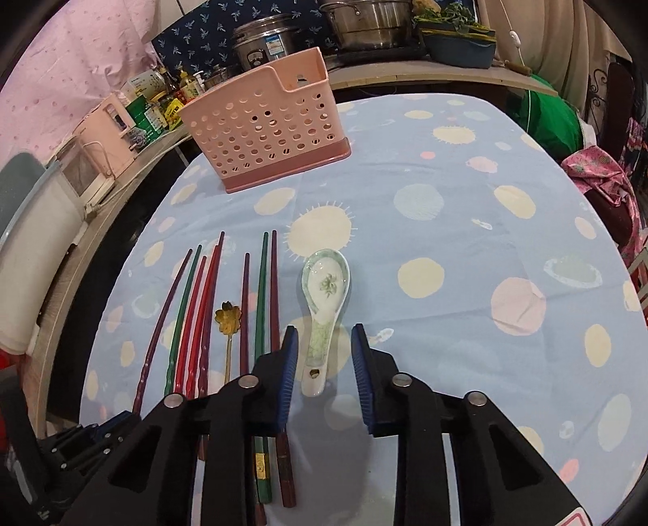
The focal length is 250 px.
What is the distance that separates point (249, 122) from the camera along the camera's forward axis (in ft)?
0.807

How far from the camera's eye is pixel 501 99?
472mm

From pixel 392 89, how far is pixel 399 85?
0.023 metres

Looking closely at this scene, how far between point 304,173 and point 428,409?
29.1cm

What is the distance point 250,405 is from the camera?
0.069 meters

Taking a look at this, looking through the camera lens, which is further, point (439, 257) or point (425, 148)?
point (425, 148)

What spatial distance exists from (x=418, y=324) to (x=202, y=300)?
0.193m

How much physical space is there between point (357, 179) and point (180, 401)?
0.844 feet

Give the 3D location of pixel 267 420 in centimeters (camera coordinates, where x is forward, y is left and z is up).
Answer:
(6.4, 1.7, -4.4)

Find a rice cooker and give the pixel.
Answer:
[265, 41]

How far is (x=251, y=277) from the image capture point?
0.739ft

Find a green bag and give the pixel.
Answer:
[555, 117]

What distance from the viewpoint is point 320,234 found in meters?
0.229

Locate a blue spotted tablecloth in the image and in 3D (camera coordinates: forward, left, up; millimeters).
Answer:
[465, 211], at (197, -126, 55)

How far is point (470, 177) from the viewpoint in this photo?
8.61 inches

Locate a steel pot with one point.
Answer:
(368, 18)

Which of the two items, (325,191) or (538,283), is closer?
(538,283)

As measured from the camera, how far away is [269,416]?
65 millimetres

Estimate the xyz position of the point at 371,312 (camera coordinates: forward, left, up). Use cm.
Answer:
(17.4, -3.2, -2.8)

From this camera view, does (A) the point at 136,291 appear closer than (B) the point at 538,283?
No

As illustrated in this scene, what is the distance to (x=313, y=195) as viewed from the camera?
26.6 centimetres
